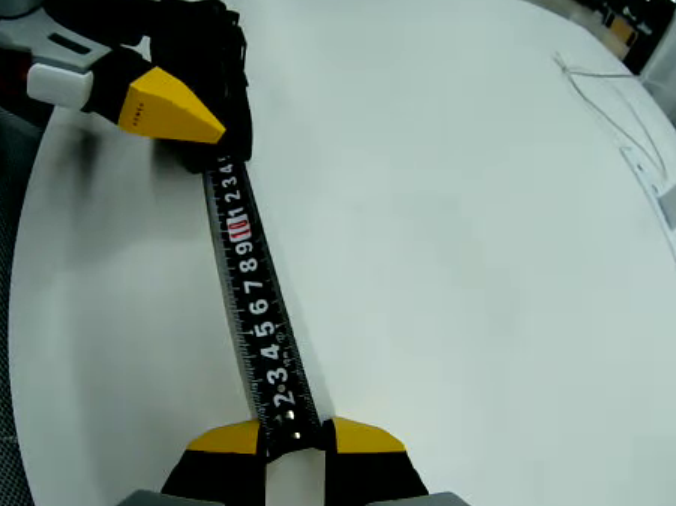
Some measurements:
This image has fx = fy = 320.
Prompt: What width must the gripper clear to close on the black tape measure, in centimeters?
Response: 2.3

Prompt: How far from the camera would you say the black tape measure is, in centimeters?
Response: 11.8

